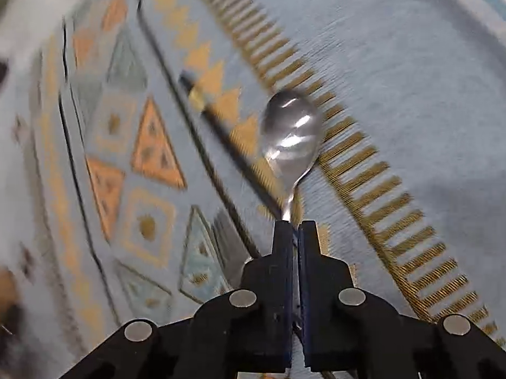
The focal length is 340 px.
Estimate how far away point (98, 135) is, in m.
0.259
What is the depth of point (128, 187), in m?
0.229
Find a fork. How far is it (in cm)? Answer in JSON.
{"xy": [225, 239], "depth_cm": 19.2}
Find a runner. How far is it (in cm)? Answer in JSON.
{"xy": [473, 115], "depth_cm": 16.1}
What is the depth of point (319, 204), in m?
0.178
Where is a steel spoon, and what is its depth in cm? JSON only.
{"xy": [291, 131], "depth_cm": 19.3}
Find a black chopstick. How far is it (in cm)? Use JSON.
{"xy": [225, 135], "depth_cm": 21.1}
